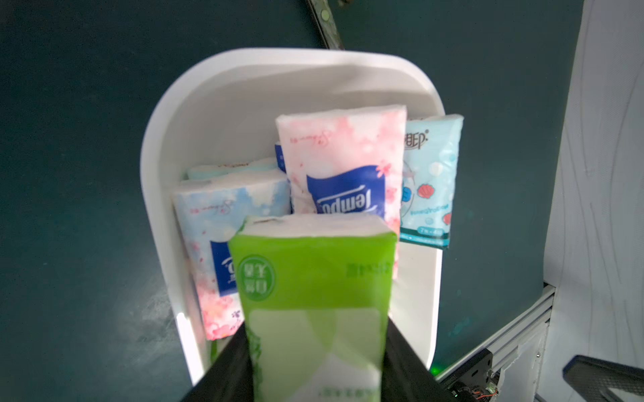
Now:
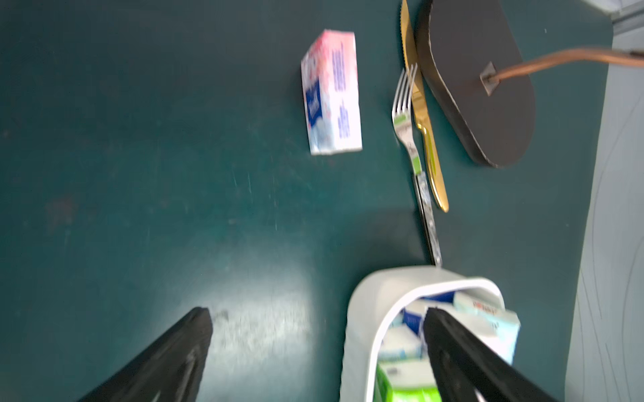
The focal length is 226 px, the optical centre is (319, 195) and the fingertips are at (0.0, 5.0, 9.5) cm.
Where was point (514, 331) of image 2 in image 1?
[453, 133]
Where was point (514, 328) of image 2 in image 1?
[454, 129]
